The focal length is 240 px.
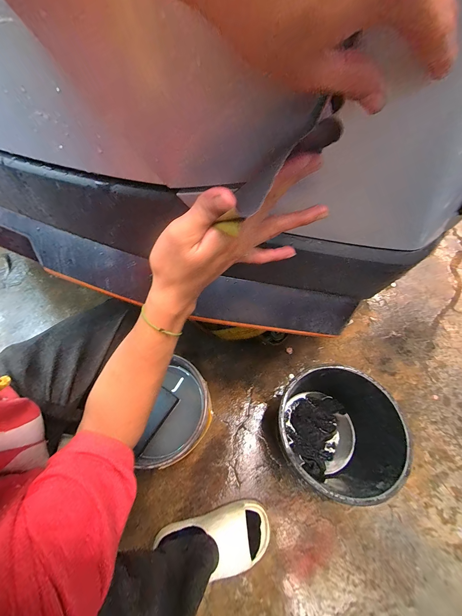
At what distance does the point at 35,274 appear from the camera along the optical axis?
37.07 inches

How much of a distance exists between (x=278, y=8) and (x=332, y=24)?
25 mm

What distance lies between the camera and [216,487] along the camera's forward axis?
0.64 m

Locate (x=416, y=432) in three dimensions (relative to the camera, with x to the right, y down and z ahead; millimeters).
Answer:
(540, 363, 702)

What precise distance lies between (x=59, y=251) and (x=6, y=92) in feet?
1.08

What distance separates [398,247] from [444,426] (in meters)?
0.69

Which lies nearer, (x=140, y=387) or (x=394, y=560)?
(x=140, y=387)

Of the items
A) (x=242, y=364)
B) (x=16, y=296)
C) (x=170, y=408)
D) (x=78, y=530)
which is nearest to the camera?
(x=78, y=530)

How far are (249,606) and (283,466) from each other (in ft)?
0.91

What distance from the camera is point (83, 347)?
0.51 meters

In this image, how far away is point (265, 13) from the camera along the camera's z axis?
0.10 meters

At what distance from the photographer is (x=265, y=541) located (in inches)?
22.25

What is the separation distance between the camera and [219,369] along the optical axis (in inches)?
30.96

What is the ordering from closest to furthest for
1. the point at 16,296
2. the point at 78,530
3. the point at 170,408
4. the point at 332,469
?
1. the point at 78,530
2. the point at 170,408
3. the point at 332,469
4. the point at 16,296

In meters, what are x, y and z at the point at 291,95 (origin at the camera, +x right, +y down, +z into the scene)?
(0.050, -0.176, 0.200)

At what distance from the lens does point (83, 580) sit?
0.20 meters

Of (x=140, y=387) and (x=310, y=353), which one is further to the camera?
(x=310, y=353)

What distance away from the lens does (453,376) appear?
77.8 cm

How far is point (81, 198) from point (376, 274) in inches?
15.35

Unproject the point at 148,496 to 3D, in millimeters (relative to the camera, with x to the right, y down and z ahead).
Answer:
(-214, 490, 629)

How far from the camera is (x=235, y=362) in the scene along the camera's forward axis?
31.24 inches

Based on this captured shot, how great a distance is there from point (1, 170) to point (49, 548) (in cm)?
38.3
